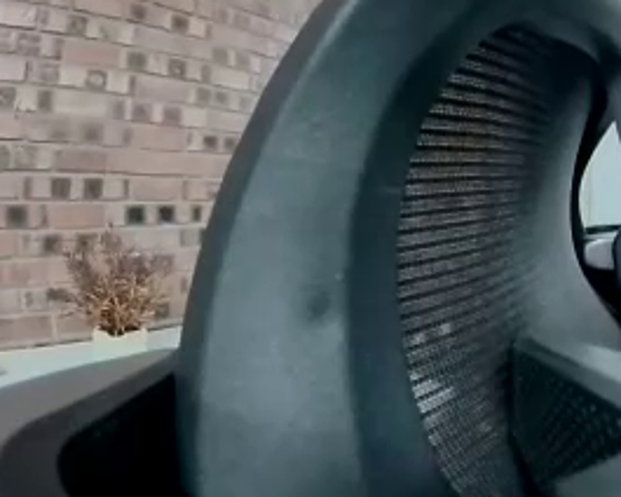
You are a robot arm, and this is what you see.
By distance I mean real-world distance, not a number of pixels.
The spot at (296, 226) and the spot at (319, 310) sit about 1.7cm from each other.
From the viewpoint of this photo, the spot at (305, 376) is 6.8cm away.
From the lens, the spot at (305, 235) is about 6.5cm away.
